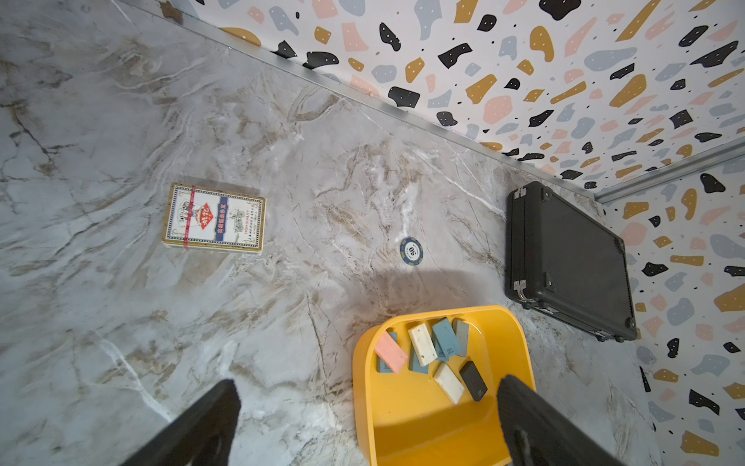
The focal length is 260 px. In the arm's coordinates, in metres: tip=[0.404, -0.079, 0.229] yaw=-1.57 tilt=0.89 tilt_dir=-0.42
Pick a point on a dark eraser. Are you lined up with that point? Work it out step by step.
Dark eraser: pixel (469, 372)
Going straight down, the gripper lands at: (278, 354)
Offset right in the image ≈ 0.260 m
Offset up in the image ≈ -0.030 m
Image right, in the arm's axes = (cos(yaw), sin(yaw)) = (cos(-1.57), sin(-1.57)) = (0.001, -1.000)
Image up, in the arm's axes = (-sin(yaw), cos(yaw)) = (1.000, 0.001)
Move = offset right × image right + offset up × image up = 0.260 × (0.001, -1.000) + (-0.030) × (1.000, 0.001) = (-0.030, -0.260) m
Goal = tip + move = (0.404, -0.079) + (-0.030, -0.260) = (0.374, -0.339) m
Length of the move = √((-0.030)² + (-0.260)²) = 0.262 m
Lined up (within 0.02 m)? 0.262 ≥ 0.02, so no
